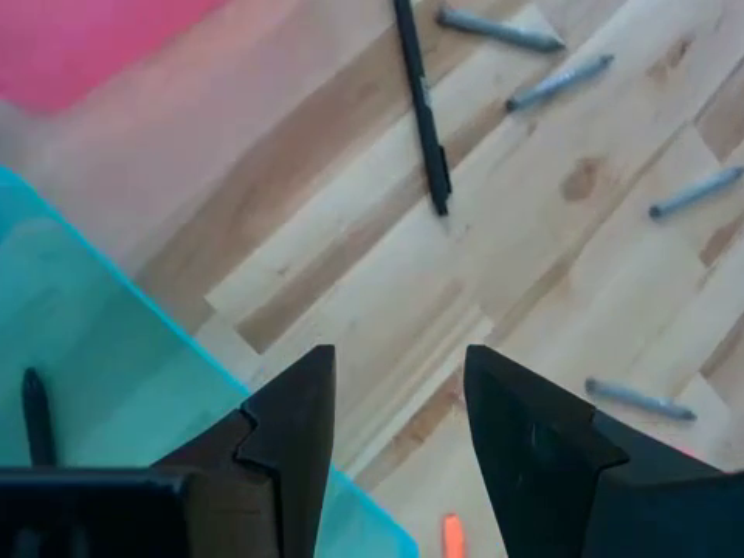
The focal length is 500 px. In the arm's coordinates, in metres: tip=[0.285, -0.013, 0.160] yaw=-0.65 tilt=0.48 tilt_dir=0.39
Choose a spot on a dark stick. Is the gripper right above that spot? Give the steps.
Dark stick: pixel (433, 154)
Where the gripper would land: (302, 336)
Gap right in the image ≈ 0.077 m
Gap up in the image ≈ 0.107 m
Image right, in the arm's axes = (cos(yaw), sin(yaw)) = (cos(-0.65), sin(-0.65)) = (0.796, -0.605)
Image up, in the arm's axes = (-sin(yaw), cos(yaw)) = (0.605, 0.796)
Move = gap right × image right + gap up × image up = 0.077 × (0.796, -0.605) + 0.107 × (0.605, 0.796) = (0.126, 0.039) m
Goal = tip + move = (0.285, -0.013) + (0.126, 0.039) = (0.411, 0.026) m
Distance to move = √(0.126² + 0.039²) = 0.132 m
Lined up (within 0.02 m)? 0.132 ≥ 0.02, so no
